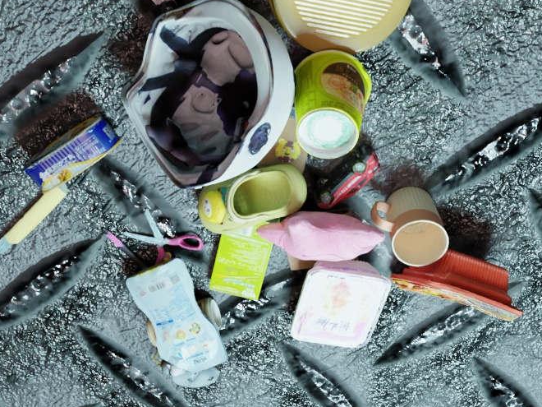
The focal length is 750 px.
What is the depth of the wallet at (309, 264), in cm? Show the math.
Endpoints: (350, 209), (291, 270)
True size: about 13.8 cm
Apparent size = sqrt((350 - 291)^2 + (270 - 209)^2) = 85 px
Depth = focal length * true size / apparent size = 750 * 13.8 / 85 = 121.8 cm
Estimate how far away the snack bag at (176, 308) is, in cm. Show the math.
Endpoints: (153, 266), (202, 370)
True size: about 18.6 cm
Apparent size = sqrt((202 - 153)^2 + (370 - 266)^2) = 115 px
Depth = focal length * true size / apparent size = 750 * 18.6 / 115 = 121.3 cm
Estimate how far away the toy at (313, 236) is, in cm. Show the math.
Endpoints: (256, 232), (384, 238)
True size: about 19.5 cm
Apparent size = sqrt((384 - 256)^2 + (238 - 232)^2) = 128 px
Depth = focal length * true size / apparent size = 750 * 19.5 / 128 = 114.3 cm
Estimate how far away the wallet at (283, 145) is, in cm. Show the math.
Endpoints: (293, 108), (256, 166)
True size: about 10.3 cm
Apparent size = sqrt((293 - 256)^2 + (166 - 108)^2) = 69 px
Depth = focal length * true size / apparent size = 750 * 10.3 / 69 = 112.0 cm
